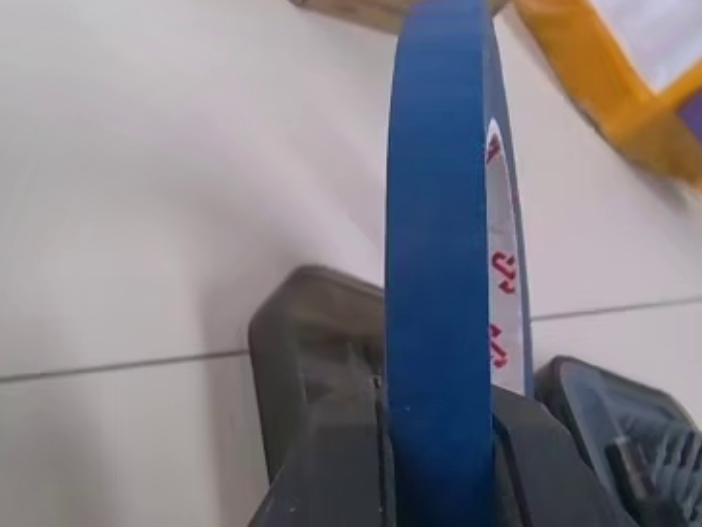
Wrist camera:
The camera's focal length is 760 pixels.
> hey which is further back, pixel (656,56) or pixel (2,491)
Pixel (656,56).
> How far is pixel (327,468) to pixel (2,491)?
6.5 cm.
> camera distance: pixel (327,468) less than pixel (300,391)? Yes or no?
Yes.
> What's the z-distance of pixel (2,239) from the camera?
13.7 cm.
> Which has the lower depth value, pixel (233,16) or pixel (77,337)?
Pixel (77,337).
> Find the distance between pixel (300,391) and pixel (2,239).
6.1 cm.
